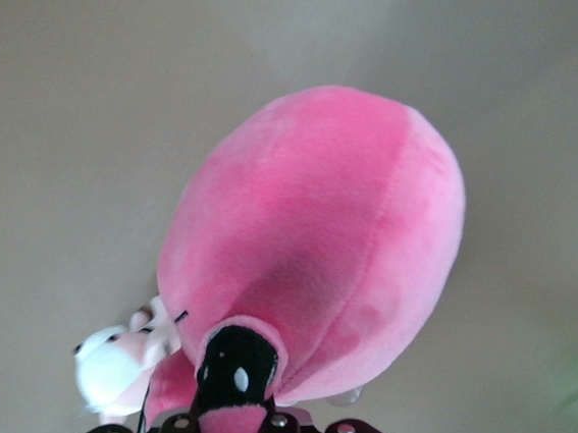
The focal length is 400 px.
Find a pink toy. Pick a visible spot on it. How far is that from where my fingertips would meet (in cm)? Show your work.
Where the fingertips would meet: at (237, 389), depth ~ 16.4 cm
Pink toy: at (309, 250), depth ~ 15.5 cm
Ahead = object depth - fingertip depth = 15.5 - 16.4 = -0.9 cm
Right of the fingertips ~ 2.9 cm
Down from the fingertips ~ -5.8 cm
Total distance = sqrt(ahead**2 + right**2 + down**2) = sqrt((-0.9)**2 + 2.9**2 + (-5.8)**2) = 6.5 cm
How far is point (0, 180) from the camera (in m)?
0.542
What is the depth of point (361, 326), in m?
0.162
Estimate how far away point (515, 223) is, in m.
0.493
